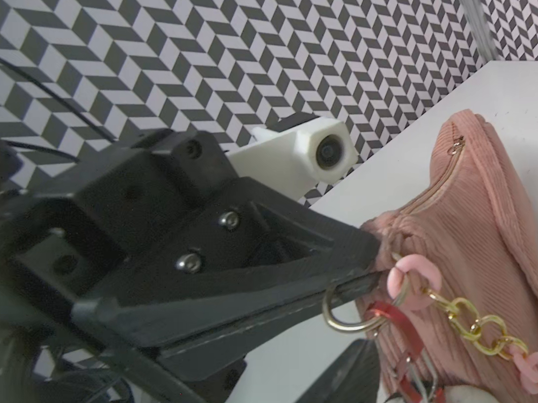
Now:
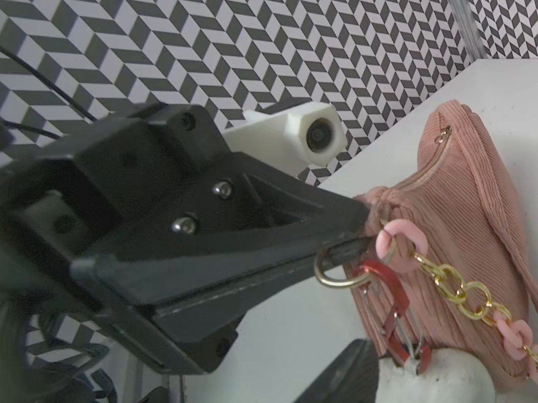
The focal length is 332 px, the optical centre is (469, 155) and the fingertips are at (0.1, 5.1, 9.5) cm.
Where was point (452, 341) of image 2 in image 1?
[465, 376]
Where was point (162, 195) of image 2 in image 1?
[167, 226]
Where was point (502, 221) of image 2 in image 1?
[516, 238]
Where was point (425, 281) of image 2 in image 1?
[439, 315]
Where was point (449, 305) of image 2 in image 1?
[463, 340]
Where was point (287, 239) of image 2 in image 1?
[295, 277]
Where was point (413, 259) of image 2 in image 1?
[426, 296]
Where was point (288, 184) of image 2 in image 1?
[296, 213]
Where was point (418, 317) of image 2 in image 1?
[431, 353]
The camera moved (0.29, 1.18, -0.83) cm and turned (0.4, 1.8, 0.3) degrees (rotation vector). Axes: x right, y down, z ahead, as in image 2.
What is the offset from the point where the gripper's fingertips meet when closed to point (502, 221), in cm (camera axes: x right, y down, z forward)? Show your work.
Match in image 1: (516, 238)
Lens distortion: small, but non-square pixels can throw off triangulation
Depth by eye ≈ 25.3 cm
Right of the camera ≈ 2.5 cm
Down from the camera ≈ 4.7 cm
From the fingertips = (right, down, depth) - fingertips = (2.5, 4.7, 25.3) - (0.1, 5.1, 9.5) = (2.4, -0.4, 15.8) cm
Is that point where the fingertips would close? no
